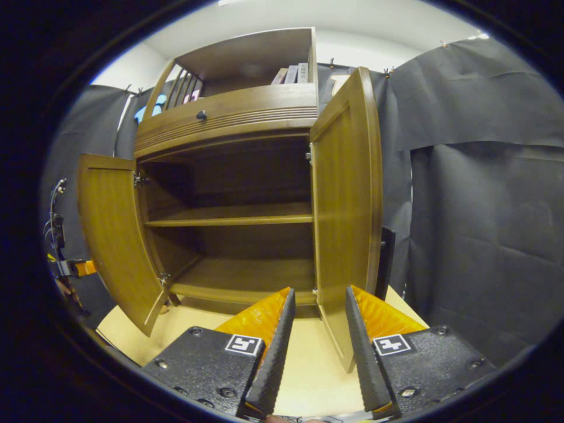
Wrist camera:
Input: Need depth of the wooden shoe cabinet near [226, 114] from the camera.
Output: Approximately 33.9 centimeters.
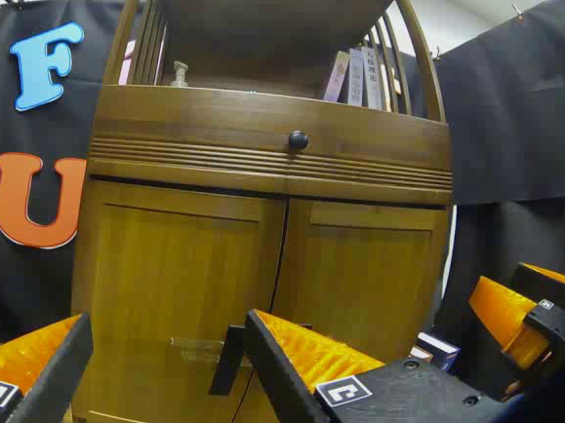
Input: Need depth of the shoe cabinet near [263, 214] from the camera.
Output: Approximately 39.9 centimeters.
